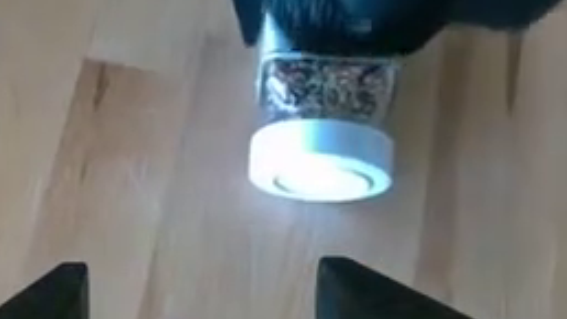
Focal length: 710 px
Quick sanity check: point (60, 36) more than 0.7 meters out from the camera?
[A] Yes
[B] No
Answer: B
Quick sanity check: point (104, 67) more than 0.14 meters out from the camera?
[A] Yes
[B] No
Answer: A
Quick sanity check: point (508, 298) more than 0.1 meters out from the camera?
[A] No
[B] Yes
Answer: B
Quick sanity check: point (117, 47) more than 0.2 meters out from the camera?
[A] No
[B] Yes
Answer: B
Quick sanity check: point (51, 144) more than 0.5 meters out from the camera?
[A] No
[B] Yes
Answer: A
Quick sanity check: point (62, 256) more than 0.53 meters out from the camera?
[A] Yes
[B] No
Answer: B
